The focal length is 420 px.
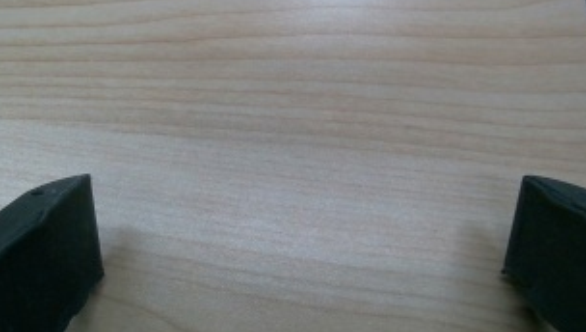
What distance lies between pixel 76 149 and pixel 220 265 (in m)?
0.052

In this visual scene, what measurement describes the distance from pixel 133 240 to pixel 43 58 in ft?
0.216

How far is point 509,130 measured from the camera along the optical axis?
0.402 feet

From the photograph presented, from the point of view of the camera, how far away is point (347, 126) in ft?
0.395

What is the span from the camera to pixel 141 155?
0.369 feet

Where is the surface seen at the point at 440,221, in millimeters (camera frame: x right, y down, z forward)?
(37, 14, 110)

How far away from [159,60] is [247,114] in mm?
33

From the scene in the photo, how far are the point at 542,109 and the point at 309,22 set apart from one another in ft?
0.242

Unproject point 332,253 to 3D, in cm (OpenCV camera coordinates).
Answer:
(1.0, 2.2, 10.4)

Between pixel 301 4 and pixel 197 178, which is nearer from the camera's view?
pixel 197 178

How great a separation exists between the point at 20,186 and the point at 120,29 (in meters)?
0.056

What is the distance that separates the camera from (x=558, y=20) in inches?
5.59

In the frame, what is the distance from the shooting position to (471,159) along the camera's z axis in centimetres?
11.8

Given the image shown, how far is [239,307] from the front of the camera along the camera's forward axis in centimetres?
9.8

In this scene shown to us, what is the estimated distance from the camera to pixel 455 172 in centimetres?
11.6

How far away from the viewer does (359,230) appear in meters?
0.107

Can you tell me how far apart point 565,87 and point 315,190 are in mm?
84

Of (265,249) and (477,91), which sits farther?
(477,91)

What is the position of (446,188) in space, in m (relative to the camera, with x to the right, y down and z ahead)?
(0.040, 0.006, 0.114)

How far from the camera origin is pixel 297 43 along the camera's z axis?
129mm
